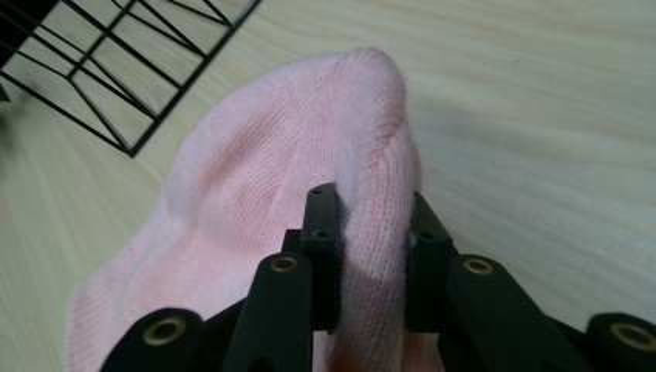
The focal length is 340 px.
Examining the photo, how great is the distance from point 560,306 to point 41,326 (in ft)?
0.99

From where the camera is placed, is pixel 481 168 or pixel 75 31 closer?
pixel 481 168

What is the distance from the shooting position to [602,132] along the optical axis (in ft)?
0.43

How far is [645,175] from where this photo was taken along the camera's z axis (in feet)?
0.40

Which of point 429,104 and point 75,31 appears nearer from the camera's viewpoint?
point 429,104

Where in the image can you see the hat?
[271, 179]

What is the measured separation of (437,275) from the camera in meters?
0.07

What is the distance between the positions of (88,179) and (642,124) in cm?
34.5

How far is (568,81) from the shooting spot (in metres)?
0.14

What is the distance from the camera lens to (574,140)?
0.13 meters

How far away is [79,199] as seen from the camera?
0.871ft

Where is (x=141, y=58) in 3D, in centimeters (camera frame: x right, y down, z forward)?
(-16.9, -11.6, 30.4)

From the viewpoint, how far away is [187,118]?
9.65 inches

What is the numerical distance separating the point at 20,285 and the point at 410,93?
0.31 meters

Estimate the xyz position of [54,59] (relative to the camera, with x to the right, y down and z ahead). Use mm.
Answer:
(-324, -150, 397)

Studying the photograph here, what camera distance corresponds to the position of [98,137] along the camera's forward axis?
0.29 metres

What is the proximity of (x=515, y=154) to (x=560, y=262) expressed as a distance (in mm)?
46
